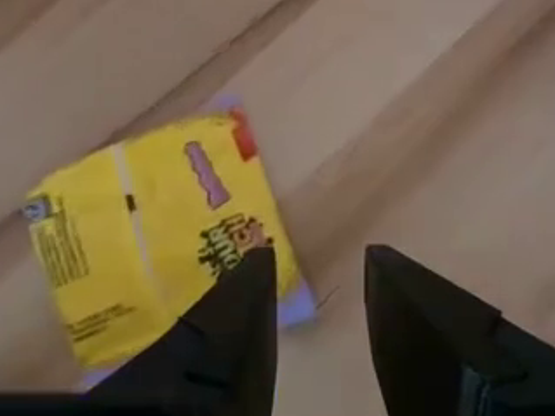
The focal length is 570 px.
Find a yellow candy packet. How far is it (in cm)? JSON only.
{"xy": [150, 214], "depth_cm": 19.0}
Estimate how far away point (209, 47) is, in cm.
20.2
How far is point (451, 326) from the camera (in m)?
0.072
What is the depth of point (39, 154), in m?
0.205
